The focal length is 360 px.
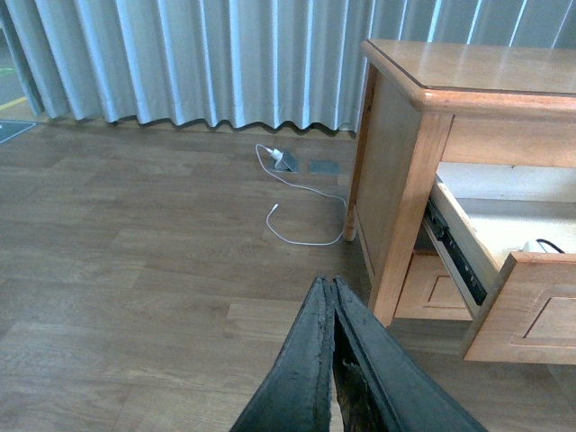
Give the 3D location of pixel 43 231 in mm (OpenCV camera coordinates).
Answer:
(-692, 29, 1007)

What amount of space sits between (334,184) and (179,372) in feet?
2.791

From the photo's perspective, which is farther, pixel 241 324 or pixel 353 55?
pixel 353 55

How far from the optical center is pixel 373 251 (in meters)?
0.674

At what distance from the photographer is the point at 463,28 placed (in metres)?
1.416

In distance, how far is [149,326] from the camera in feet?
2.477

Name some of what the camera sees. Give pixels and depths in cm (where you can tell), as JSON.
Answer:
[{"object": "floor socket", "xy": [286, 162], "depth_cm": 140.3}, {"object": "thin white cable", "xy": [308, 188]}]

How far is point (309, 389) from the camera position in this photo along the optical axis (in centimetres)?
6.2

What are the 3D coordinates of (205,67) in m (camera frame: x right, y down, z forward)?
(-0.347, -0.652, 1.509)

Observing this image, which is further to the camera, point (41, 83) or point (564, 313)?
point (41, 83)

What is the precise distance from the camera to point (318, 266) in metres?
0.931

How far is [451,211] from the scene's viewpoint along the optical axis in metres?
0.445

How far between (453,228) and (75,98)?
177.0cm

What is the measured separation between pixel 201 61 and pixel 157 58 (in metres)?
0.198

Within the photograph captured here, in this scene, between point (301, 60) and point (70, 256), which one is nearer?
point (70, 256)

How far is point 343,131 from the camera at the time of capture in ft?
5.711

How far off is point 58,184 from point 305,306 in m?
1.409

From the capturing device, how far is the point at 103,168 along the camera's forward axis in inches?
53.01
